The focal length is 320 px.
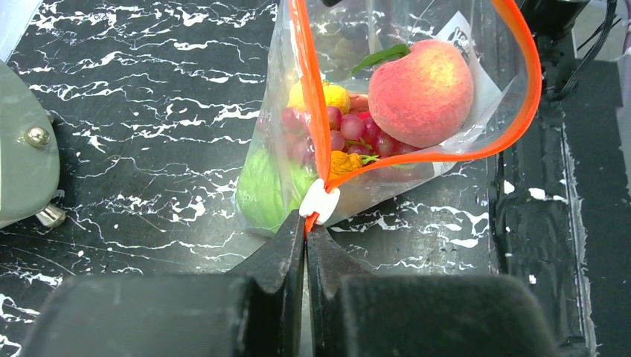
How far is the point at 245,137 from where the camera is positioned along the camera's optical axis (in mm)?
399

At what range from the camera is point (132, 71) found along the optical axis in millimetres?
461

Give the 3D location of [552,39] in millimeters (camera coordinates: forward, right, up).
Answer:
(384, 294, 173)

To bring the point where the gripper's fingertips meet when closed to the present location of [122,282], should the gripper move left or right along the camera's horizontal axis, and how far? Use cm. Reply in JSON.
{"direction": "left", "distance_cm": 1.8}

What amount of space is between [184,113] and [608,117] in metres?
0.500

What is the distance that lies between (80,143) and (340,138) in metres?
0.374

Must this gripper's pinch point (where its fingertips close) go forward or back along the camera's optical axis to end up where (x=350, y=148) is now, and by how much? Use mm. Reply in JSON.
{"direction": "forward", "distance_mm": 105}

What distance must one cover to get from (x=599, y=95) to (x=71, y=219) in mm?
636

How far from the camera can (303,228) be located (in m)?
0.125

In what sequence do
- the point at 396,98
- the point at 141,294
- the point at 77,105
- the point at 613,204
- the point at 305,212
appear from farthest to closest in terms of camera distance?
the point at 77,105
the point at 613,204
the point at 396,98
the point at 305,212
the point at 141,294

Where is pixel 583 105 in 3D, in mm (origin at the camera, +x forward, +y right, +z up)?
(360, 310, 87)

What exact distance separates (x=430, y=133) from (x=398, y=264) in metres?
0.163

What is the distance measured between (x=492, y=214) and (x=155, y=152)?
40.0 cm

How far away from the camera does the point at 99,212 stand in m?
0.385

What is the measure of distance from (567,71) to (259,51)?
15.05 inches

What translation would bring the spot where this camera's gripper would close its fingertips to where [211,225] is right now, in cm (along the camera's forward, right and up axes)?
(21.3, -10.8, -3.1)

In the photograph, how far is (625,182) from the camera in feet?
1.069

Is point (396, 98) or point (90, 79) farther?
point (90, 79)

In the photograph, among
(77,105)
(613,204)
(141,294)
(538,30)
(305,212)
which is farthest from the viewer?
(77,105)

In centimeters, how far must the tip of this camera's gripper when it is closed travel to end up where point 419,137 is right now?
11.0

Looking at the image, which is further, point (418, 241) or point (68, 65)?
point (68, 65)

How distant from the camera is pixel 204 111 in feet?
1.378

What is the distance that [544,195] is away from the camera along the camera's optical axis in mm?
333

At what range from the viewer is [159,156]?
0.403m

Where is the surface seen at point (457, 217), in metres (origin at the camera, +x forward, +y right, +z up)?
(0.334, 0.155, -0.038)

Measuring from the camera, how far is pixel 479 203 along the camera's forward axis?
337 mm

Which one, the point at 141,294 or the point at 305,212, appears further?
the point at 305,212
